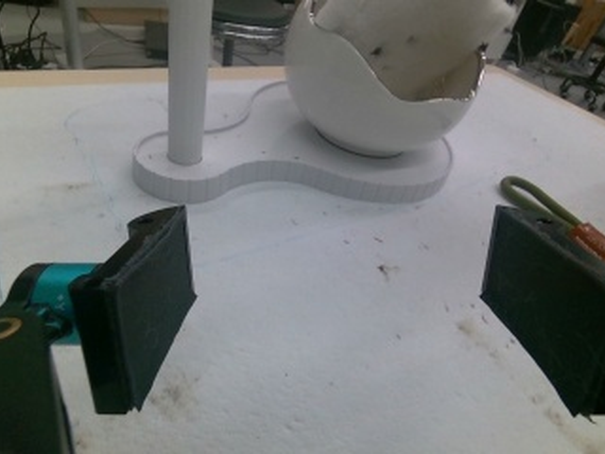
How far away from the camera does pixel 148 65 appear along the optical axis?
1.915 metres

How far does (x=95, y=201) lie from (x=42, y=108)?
0.110 metres

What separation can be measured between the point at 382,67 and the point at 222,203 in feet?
0.469

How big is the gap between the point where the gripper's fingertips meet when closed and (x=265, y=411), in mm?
77

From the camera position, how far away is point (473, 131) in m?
0.415

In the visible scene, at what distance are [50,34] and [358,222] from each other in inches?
80.67

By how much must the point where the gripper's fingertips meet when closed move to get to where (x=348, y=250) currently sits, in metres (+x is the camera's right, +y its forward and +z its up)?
(0.017, 0.120, -0.006)

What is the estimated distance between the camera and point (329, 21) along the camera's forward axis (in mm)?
240

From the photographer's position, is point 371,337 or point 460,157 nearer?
point 371,337

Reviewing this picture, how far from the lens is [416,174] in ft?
0.959

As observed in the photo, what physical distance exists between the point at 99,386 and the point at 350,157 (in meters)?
0.240

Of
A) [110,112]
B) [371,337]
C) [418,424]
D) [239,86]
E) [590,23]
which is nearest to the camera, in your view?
[418,424]

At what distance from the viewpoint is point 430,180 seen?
11.43 inches

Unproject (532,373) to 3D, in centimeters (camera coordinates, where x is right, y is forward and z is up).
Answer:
(11.0, 19.4, -7.0)

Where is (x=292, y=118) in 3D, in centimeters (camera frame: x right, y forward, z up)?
(-0.8, 31.8, 8.4)

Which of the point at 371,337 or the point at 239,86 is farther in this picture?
the point at 239,86

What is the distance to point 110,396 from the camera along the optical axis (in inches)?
2.87

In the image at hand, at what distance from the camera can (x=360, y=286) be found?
214 mm

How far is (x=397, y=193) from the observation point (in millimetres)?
278

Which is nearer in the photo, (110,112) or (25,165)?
(25,165)

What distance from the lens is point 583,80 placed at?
10.396 feet

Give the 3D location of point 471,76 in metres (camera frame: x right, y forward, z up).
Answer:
(0.118, 0.284, 0.105)

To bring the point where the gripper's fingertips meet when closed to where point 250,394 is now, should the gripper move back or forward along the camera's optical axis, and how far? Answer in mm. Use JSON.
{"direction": "forward", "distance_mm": 44}

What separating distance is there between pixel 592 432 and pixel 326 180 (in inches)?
7.41

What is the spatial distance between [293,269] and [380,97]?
112 mm

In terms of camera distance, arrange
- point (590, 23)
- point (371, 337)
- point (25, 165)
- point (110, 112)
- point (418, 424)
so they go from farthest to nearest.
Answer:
point (590, 23), point (110, 112), point (25, 165), point (371, 337), point (418, 424)

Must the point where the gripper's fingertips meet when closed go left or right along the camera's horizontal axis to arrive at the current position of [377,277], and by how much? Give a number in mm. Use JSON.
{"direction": "right", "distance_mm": 31}
